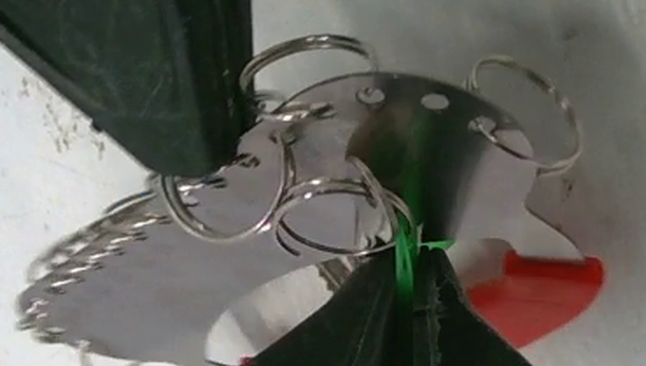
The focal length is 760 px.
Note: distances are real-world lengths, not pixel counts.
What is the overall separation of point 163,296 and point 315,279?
52 millimetres

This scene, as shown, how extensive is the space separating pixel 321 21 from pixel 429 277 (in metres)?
0.085

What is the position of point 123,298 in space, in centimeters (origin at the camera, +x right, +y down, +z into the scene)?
(-4.2, 2.5, 17.1)

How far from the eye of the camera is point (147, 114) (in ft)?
0.390

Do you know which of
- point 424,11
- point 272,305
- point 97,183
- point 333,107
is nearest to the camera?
point 333,107

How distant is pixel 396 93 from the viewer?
0.138 m

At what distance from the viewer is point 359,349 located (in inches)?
3.62

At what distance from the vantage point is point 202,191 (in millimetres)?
153

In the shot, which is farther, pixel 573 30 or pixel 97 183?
pixel 97 183

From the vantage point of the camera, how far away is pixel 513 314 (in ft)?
0.532

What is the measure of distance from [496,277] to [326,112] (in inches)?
2.05

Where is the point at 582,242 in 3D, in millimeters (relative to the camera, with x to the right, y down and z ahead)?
(58, 13, 162)

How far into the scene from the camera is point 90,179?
0.249 m

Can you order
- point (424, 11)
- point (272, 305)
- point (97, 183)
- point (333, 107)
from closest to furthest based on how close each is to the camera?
1. point (333, 107)
2. point (424, 11)
3. point (272, 305)
4. point (97, 183)

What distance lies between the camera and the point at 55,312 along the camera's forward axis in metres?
0.173

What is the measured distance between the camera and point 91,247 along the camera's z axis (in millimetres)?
164

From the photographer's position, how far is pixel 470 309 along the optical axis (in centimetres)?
10.5

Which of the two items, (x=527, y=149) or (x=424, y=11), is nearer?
(x=527, y=149)

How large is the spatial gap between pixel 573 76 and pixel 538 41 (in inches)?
0.41

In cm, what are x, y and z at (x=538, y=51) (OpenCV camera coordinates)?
(4.6, -2.8, 15.6)

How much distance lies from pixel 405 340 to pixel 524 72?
0.205 feet

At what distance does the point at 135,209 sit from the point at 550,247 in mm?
86
